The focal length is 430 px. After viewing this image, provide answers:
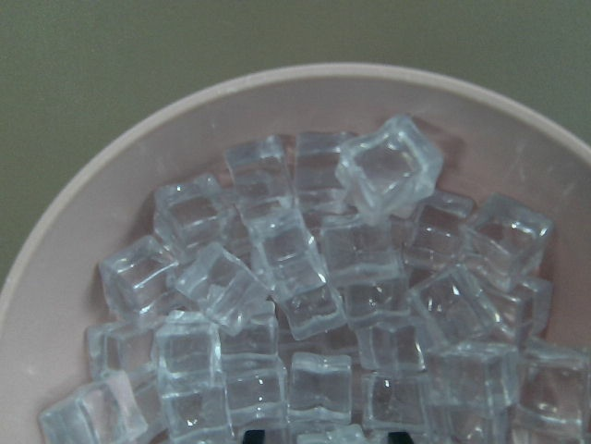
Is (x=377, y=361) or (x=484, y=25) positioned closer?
(x=377, y=361)

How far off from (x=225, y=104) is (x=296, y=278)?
6.5cm

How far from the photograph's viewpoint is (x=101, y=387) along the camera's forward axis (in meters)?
0.137

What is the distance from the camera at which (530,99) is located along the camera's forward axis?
0.643 ft

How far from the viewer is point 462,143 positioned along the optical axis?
13.5 cm

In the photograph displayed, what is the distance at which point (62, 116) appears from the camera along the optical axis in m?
0.219

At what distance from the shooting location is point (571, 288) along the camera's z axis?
0.145 metres

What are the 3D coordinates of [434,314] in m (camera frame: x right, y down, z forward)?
(0.050, 0.033, 0.155)

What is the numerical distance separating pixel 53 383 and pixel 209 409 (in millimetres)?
52

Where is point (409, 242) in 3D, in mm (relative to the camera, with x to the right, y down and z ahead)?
(41, 7, 156)

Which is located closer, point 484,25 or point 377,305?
point 377,305

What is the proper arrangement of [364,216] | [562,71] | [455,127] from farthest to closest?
[562,71] > [364,216] > [455,127]

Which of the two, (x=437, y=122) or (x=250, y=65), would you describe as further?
(x=250, y=65)

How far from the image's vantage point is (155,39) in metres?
0.215

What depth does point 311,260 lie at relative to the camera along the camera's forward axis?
153 millimetres

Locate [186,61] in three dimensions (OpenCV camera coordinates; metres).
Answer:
(-0.054, -0.081, 0.213)

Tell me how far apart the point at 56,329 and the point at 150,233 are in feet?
0.138

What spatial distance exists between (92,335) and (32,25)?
17.4cm

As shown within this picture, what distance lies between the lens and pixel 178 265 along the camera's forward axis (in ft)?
0.491

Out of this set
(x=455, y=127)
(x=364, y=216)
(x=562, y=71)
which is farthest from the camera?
(x=562, y=71)

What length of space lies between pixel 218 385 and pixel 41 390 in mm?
56

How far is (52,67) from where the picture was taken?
0.220m

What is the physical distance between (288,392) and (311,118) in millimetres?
99
